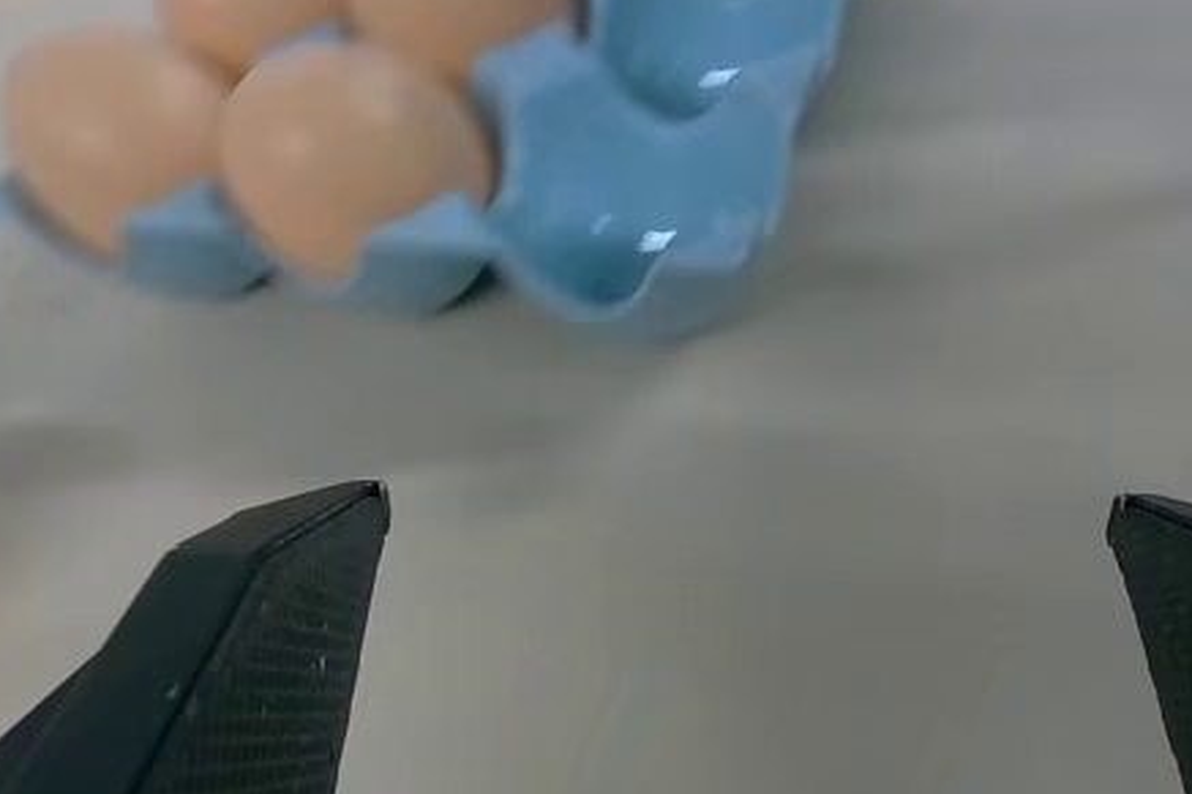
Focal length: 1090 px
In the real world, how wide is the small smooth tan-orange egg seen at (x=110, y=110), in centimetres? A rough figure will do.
About 4 centimetres, judging by the image.
